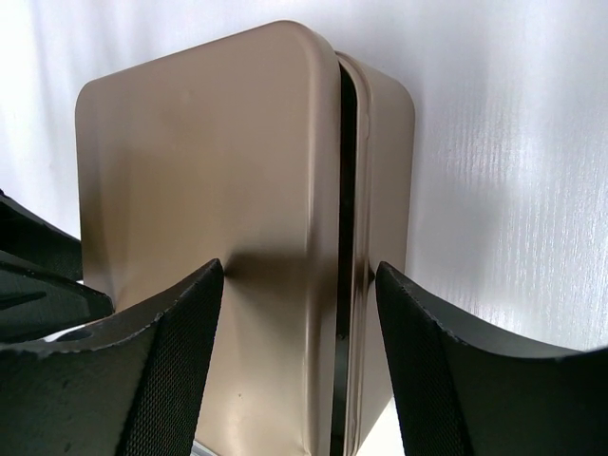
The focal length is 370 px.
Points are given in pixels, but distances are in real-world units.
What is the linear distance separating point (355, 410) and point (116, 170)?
167 millimetres

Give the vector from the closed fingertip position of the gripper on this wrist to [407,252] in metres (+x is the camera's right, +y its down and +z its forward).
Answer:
(0.054, -0.006, 0.038)

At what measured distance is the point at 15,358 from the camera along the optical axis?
4.5cm

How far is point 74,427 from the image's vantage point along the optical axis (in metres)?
0.060

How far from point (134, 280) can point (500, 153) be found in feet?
0.622

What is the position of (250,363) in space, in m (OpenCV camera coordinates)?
(-0.022, 0.055, 0.151)

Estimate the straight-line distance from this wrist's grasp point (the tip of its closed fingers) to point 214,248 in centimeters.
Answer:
3.7

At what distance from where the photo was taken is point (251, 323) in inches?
5.86

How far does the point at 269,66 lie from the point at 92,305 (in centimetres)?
16.4

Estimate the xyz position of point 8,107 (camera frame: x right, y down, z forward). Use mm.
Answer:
(-323, -130, 400)

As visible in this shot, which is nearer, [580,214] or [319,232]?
[319,232]

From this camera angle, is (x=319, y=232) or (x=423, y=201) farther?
(x=423, y=201)

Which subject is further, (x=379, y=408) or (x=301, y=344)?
(x=379, y=408)

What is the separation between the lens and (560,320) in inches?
6.14

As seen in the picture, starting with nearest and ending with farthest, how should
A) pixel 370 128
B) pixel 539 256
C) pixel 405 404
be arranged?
1. pixel 405 404
2. pixel 370 128
3. pixel 539 256

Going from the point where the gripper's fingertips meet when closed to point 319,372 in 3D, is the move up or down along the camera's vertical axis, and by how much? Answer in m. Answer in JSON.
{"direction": "down", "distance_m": 0.035}

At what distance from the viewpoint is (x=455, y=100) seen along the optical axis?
0.164 meters

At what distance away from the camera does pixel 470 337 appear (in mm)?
79

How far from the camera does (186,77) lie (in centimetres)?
15.2

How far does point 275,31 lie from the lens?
125mm

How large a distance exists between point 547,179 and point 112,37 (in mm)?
312

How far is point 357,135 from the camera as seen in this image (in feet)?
0.422

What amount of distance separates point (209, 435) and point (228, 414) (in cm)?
2.1

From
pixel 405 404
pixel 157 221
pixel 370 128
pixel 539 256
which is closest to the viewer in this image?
pixel 405 404

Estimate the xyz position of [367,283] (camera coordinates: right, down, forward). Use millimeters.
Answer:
(24, 22, 145)

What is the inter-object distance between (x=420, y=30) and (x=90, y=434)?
0.608 ft

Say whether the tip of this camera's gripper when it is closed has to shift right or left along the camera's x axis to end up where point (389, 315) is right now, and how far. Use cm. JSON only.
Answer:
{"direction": "right", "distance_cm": 3.3}
